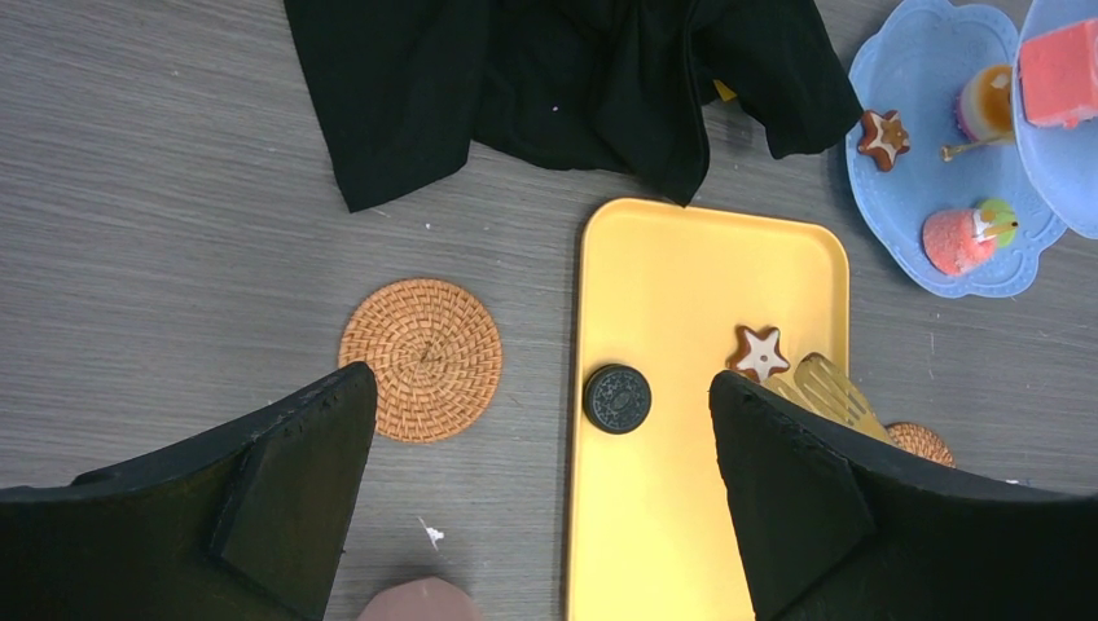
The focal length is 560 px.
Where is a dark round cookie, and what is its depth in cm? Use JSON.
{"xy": [618, 397], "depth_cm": 36.4}
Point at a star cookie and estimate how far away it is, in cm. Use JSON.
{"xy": [760, 352], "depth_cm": 40.2}
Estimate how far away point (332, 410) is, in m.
0.119
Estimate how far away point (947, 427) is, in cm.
47.0
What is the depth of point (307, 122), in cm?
32.6
